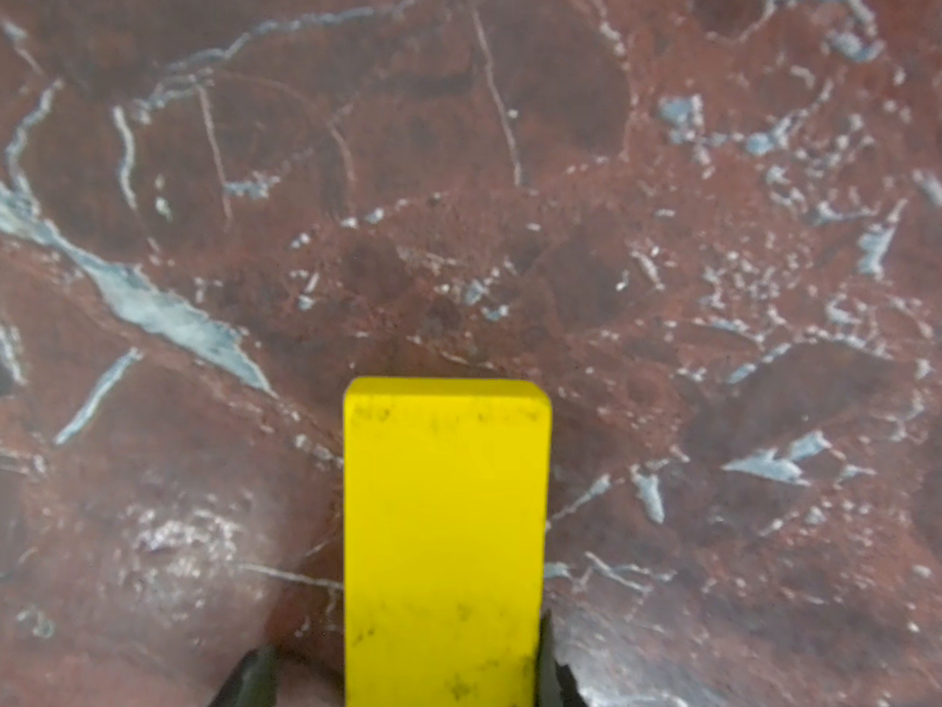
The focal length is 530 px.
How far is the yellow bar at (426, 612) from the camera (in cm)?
7.9
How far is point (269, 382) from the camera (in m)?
0.09
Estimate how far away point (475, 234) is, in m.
0.09
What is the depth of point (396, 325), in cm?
8.9
